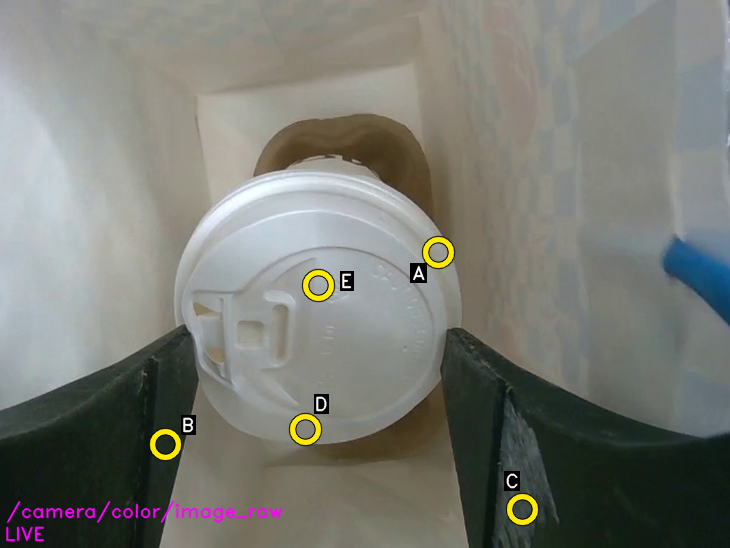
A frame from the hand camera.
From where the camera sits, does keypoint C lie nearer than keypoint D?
Yep.
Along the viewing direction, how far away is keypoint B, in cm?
~11.6 cm.
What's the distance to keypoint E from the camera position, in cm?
~13.7 cm.
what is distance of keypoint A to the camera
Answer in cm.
~14.1 cm.
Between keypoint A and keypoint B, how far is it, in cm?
~8.7 cm.
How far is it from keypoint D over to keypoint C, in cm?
~8.5 cm.
